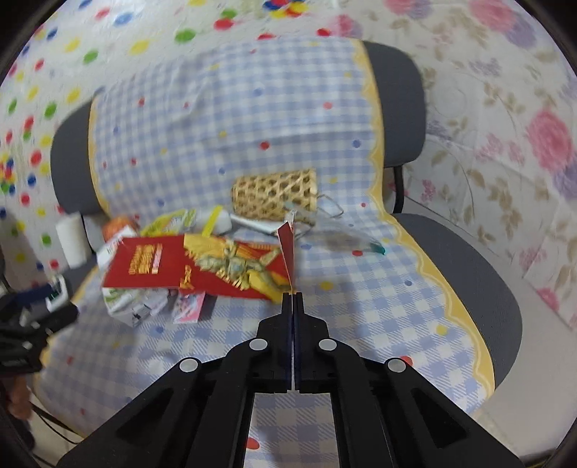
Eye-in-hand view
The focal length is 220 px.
### The surface at x=412, y=126: less than 200 millimetres from camera? True or false?
False.

### The surface at x=220, y=135: less than 700 millimetres from camera? True or false?
True.

### The surface at x=360, y=85: less than 500 millimetres from camera? True or false?
True.

### The surface at x=272, y=307: less than 170 millimetres from camera? True or false?
False.

### The surface at x=124, y=137: less than 200 millimetres from camera? True or false?
False.

### The surface at x=315, y=133: less than 680 millimetres from camera? True or false?
True.

